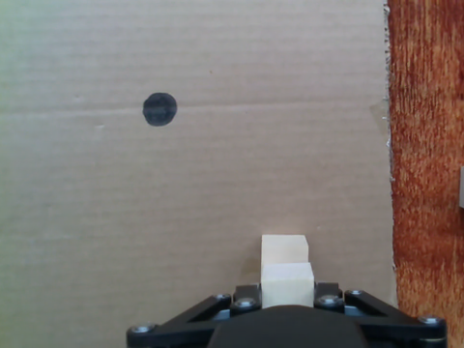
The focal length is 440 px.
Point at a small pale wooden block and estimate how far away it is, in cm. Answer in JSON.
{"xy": [284, 247], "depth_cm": 27.5}
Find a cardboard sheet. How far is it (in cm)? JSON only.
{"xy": [131, 206], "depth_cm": 28.9}
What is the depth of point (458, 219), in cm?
32.5
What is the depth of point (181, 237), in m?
0.294
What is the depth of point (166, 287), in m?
0.296
